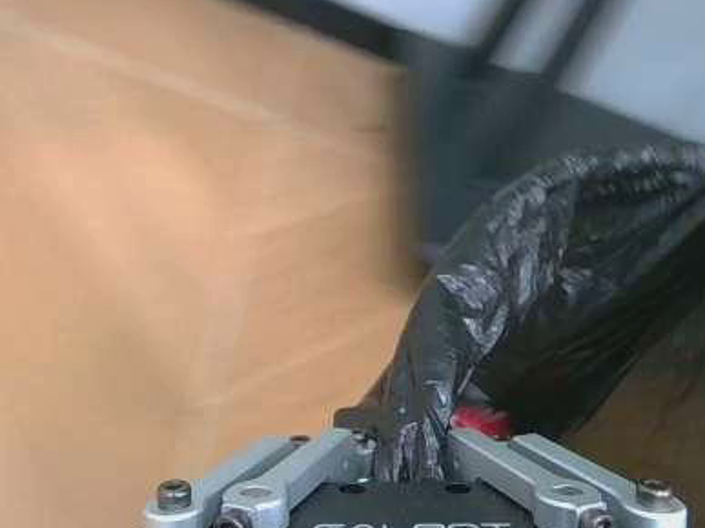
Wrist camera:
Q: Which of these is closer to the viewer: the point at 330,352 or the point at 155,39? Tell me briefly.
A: The point at 330,352 is nearer the lens.
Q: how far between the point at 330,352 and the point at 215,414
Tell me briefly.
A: Roughly 5.0 in.
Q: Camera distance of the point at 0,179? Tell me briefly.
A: 24.7 in or so.
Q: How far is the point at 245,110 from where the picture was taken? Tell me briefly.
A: 32.5 in or so.
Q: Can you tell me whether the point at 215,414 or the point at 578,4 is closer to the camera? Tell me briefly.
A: the point at 215,414
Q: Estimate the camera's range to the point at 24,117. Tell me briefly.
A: About 27.0 in.
